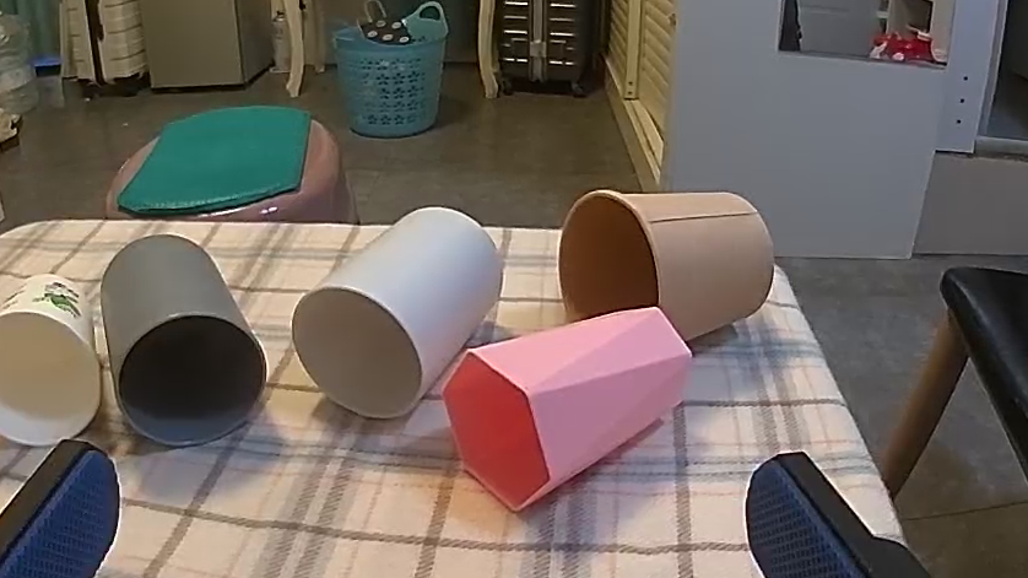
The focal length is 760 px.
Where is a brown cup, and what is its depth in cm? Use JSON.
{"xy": [698, 257], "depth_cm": 34.6}
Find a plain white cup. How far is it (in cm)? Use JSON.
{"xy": [31, 373], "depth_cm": 31.7}
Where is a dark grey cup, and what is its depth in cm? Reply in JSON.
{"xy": [188, 362], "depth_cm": 36.7}
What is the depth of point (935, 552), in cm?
78.9
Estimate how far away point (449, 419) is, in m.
0.35
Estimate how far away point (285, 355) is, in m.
0.40
